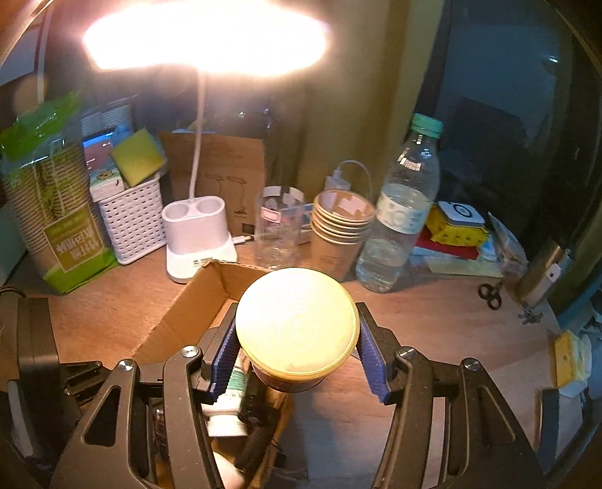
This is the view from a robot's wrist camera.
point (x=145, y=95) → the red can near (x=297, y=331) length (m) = 0.492
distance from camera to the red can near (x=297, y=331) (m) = 0.093
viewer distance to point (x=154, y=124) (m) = 0.344
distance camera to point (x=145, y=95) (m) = 0.307
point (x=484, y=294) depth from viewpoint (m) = 0.312
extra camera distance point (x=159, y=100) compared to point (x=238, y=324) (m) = 0.222
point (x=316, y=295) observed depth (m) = 0.106
